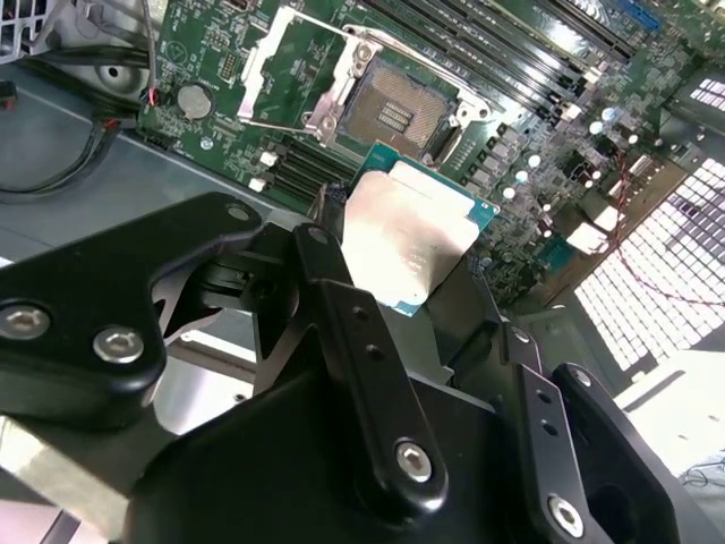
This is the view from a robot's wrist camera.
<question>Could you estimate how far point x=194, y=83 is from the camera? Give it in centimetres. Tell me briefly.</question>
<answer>Depth: 27.0 centimeters.</answer>
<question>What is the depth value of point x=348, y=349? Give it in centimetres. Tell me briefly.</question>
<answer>7.8 centimeters from the camera.</answer>
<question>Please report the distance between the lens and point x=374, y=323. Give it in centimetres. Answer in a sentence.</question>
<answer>The depth is 8.9 centimeters.</answer>
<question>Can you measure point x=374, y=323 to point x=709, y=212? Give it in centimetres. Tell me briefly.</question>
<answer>Around 24.8 centimeters.</answer>
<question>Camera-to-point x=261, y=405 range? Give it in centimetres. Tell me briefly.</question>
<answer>Somewhere near 6.9 centimeters.</answer>
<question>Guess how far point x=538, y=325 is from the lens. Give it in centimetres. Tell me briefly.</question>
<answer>Depth: 29.7 centimeters.</answer>
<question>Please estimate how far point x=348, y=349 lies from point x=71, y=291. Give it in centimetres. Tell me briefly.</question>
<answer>Close to 4.4 centimeters.</answer>
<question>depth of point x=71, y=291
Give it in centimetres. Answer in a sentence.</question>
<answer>It's about 6.7 centimeters away.</answer>
